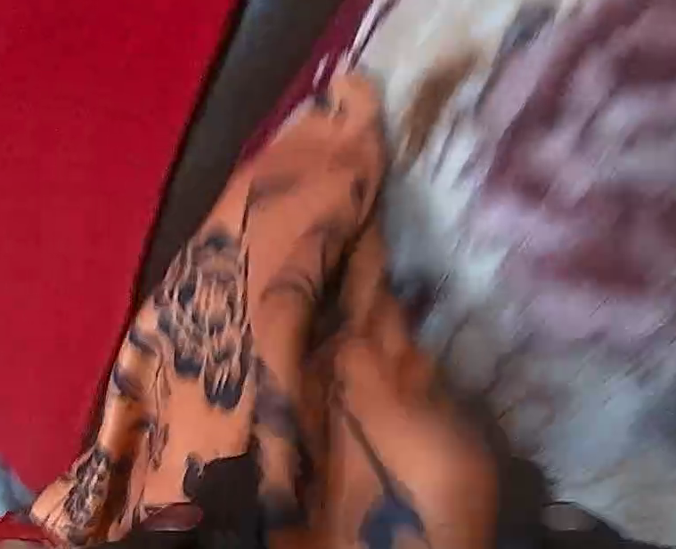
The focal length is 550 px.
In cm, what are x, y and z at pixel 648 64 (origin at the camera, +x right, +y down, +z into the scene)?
(9.2, -6.3, 13.6)

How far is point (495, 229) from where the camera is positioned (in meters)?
0.176

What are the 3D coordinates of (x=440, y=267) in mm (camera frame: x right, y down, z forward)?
(36, -2, 191)

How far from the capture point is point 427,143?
0.711ft

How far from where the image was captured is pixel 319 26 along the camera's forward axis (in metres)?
0.362

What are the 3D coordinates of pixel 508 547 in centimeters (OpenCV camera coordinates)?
(2.6, 4.3, 7.5)

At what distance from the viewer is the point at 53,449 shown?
0.791 m

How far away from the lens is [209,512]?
8.4cm

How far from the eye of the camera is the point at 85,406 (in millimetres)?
693

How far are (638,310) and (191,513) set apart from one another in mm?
114

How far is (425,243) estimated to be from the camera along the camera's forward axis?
201mm

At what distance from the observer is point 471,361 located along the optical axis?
167 millimetres

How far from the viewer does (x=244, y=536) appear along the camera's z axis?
81 millimetres
